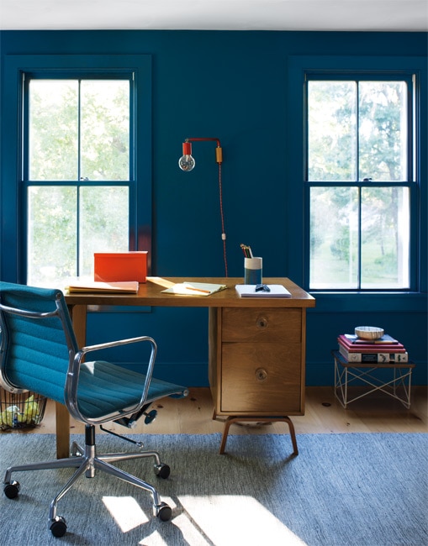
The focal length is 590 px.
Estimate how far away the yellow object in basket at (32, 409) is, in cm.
318.0
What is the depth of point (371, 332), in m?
3.55
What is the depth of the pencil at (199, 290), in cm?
275.2
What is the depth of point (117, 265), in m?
3.02
